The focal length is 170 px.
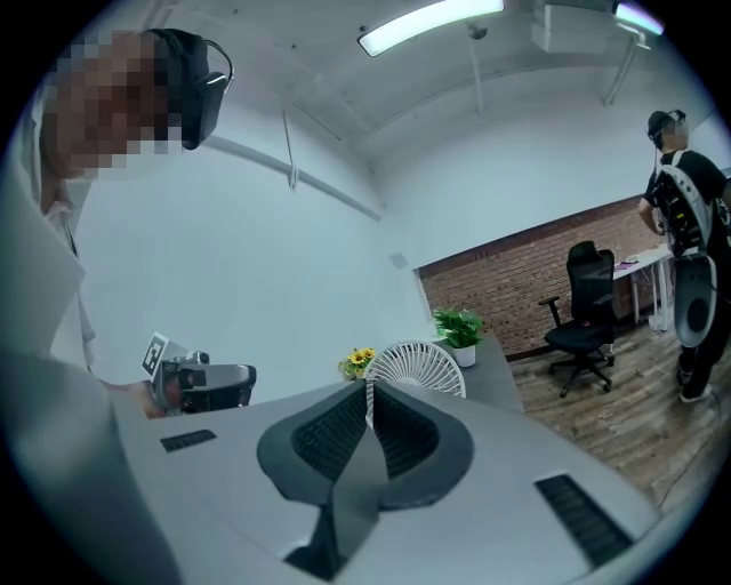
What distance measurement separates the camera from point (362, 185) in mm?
1935

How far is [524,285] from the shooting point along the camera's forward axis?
158.8cm

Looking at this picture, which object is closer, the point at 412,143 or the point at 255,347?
the point at 255,347

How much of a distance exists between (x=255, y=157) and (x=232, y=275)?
31.24 inches

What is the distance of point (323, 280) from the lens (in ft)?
3.450

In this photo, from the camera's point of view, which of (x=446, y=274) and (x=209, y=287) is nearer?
(x=209, y=287)

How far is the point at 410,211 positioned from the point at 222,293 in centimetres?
228.0

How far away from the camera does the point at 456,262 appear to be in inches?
79.08

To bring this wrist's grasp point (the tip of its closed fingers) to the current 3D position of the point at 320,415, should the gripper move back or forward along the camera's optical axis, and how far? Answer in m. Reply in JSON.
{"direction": "back", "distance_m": 0.043}

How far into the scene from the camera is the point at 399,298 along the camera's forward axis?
1.991 metres

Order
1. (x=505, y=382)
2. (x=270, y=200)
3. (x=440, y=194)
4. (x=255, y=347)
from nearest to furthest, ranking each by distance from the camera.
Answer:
(x=505, y=382) < (x=255, y=347) < (x=270, y=200) < (x=440, y=194)

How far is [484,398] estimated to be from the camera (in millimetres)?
444

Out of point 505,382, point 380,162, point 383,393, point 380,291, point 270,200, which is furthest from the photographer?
point 380,162

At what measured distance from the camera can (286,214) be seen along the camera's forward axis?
0.922 meters

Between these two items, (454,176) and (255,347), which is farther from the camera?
(454,176)

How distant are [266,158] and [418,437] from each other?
135.6cm

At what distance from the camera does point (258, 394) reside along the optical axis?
561 mm

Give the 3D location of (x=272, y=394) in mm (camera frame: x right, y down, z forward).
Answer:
(-385, 406, 605)

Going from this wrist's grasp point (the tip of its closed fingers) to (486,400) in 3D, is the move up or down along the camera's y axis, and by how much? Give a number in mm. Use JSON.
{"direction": "down", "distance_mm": 276}

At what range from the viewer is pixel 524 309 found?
160.7cm

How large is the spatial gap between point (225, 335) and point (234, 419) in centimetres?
67.7

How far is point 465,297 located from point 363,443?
6.753ft

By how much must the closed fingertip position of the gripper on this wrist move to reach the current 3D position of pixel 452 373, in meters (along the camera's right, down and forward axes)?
(0.122, 0.049, 0.098)

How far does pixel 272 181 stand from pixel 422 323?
6.748 feet

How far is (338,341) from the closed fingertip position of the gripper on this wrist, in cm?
94.7

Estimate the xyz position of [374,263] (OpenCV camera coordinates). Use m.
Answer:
(0.081, -0.330, 1.709)

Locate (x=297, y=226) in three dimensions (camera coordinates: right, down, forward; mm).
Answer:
(-420, -427, 980)
